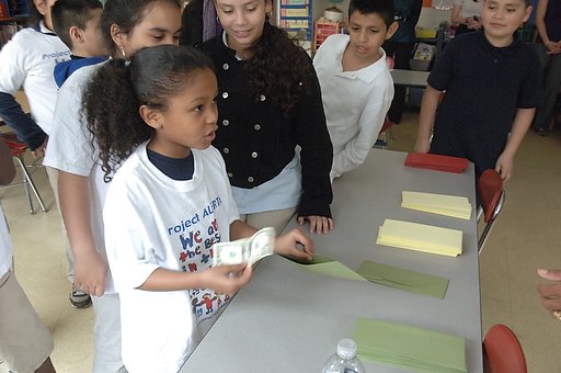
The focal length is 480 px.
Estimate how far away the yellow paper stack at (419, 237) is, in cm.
143.3
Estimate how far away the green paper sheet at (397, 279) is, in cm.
126.7
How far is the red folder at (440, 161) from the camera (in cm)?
200.4
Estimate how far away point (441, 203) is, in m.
1.643
